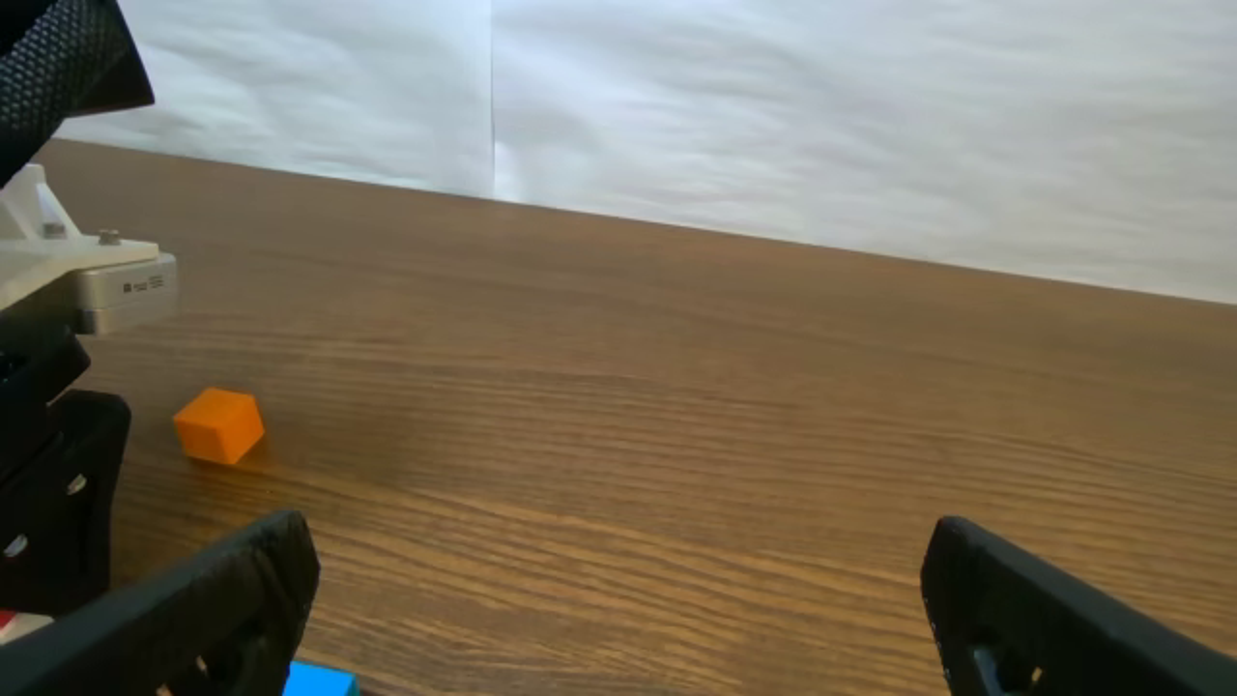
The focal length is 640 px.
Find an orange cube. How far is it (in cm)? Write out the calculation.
Position in the image: (219, 426)
Endpoints: (211, 463), (225, 391)
Size in pixels = √((225 − 211)² + (463 − 391)²) = 73 px
Actual size ≈ 3.8 cm
Distance from the camera = focal length × actual size / size in pixels = 640 × 3.8 / 73 = 33.3 cm
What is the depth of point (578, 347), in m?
0.44
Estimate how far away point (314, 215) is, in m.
0.58
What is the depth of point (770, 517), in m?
0.33
